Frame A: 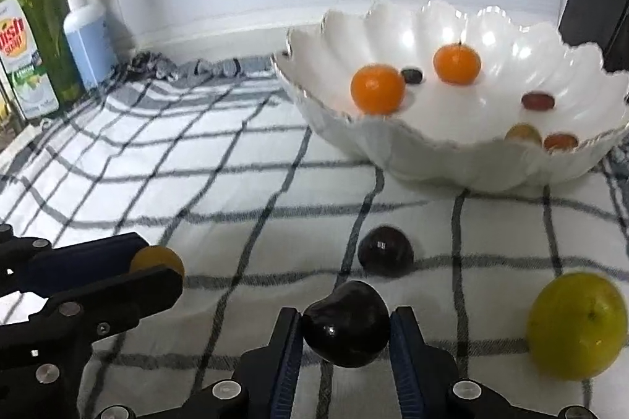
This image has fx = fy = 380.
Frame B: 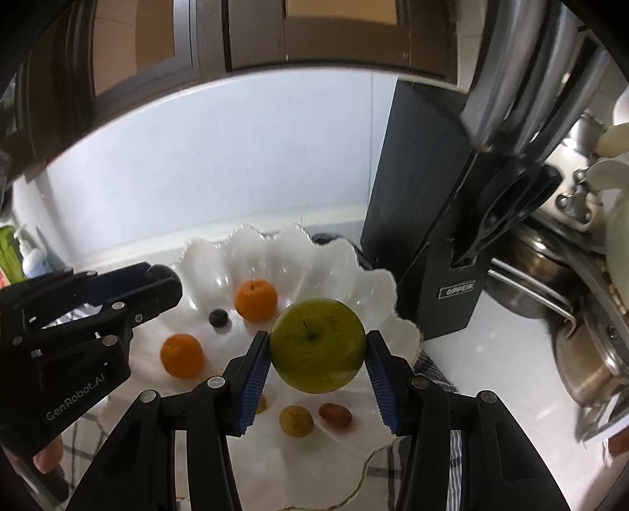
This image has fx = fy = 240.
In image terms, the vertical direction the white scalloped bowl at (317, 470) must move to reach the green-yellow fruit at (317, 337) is up.
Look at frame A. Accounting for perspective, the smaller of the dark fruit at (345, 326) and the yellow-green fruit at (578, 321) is the dark fruit.
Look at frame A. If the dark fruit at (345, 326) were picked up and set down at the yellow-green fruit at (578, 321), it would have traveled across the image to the right.
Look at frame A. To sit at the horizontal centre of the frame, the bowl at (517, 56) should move left.
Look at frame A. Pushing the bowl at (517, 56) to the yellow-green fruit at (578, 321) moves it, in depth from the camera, closer
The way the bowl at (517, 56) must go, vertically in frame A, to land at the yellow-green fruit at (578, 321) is down.
